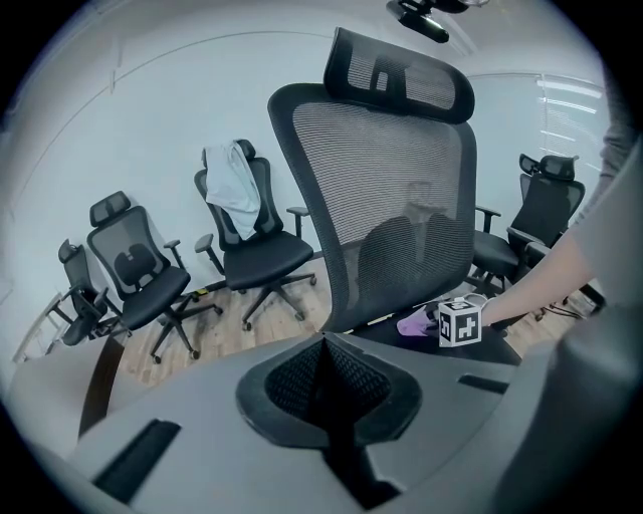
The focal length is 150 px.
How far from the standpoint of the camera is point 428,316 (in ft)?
1.088

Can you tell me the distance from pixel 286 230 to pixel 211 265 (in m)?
0.733

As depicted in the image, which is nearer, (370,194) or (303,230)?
(370,194)

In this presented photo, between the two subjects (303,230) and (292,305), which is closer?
(292,305)

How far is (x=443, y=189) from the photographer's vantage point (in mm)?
270

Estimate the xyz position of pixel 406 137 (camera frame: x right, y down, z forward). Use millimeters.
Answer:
(169, -247, 231)

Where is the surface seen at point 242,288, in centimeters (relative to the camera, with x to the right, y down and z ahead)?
(-38.2, 13.6, 68.4)

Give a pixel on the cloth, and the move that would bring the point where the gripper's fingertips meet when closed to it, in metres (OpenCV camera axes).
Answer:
(412, 325), offset (0.238, 0.124, 0.250)

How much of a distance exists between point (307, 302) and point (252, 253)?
20.36 inches

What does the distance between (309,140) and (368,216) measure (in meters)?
0.164

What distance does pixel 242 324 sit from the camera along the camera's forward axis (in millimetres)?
893

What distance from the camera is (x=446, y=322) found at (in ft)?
0.743

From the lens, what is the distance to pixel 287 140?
197 mm

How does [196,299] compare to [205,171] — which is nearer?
[205,171]

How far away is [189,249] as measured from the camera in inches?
39.80

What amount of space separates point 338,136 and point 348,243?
0.625ft

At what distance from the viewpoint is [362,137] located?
0.224 meters

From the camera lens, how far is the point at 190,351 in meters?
0.703
